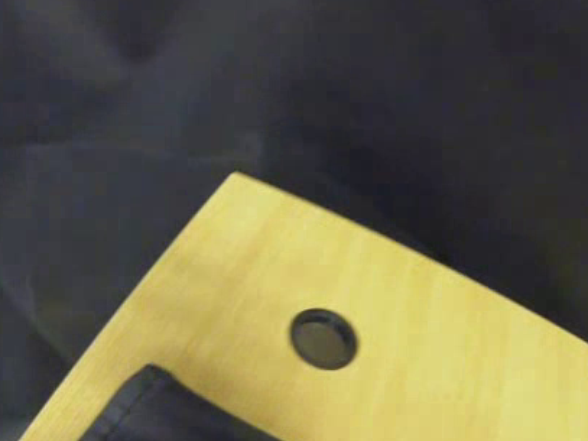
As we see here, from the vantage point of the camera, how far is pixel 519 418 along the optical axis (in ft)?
1.11

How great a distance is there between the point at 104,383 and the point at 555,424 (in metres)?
0.39

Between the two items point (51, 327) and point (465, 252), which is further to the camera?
point (51, 327)

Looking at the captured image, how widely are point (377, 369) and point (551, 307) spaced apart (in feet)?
0.83

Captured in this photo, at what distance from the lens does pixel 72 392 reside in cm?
23.9

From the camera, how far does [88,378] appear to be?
0.25 meters

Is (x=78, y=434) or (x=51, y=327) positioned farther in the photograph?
(x=51, y=327)

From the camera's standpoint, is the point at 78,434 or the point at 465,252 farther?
the point at 465,252

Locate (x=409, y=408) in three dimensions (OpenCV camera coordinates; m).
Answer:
(0.094, 0.159, 0.321)

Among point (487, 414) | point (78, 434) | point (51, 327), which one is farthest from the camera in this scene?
point (51, 327)

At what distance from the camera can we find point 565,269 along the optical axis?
1.383ft

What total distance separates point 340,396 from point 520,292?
0.891 ft

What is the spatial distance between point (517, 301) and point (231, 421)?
36.3 cm

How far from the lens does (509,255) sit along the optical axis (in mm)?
442

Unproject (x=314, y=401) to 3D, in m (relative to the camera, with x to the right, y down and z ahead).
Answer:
(0.017, 0.142, 0.301)

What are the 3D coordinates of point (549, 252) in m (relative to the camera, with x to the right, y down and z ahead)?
(0.259, 0.023, 0.418)

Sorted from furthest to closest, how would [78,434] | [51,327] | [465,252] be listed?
1. [51,327]
2. [465,252]
3. [78,434]

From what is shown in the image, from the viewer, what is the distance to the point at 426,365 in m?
0.36

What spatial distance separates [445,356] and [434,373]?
26 millimetres

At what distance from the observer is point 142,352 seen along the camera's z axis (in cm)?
28.5

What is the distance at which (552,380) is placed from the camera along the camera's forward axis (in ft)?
1.25

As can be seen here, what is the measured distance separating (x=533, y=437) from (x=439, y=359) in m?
0.12

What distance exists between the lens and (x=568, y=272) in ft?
1.38
